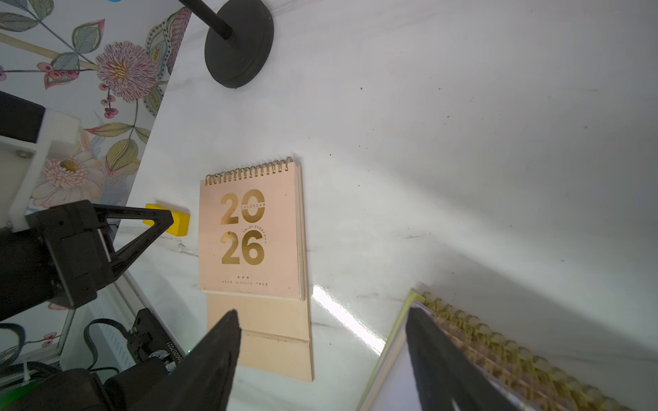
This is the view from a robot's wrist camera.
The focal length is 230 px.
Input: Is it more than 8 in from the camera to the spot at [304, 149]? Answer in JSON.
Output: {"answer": true}
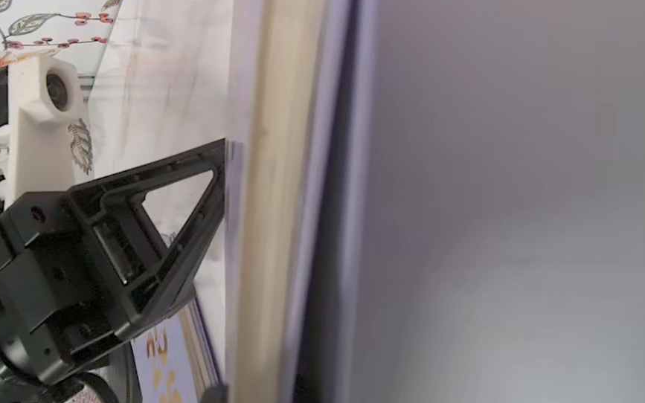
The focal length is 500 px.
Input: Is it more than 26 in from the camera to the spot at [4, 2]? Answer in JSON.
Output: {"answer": false}
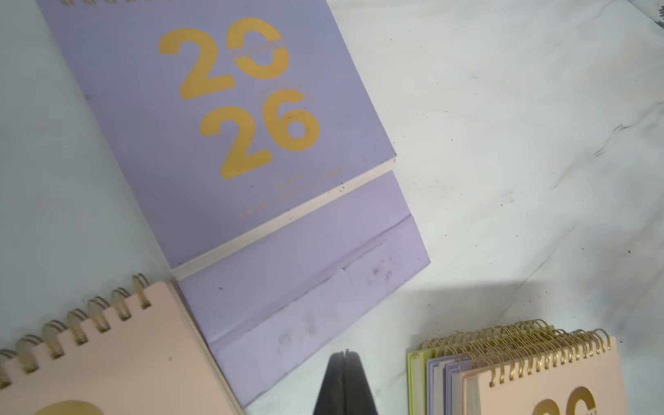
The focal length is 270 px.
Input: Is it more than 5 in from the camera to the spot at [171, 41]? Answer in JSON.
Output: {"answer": true}
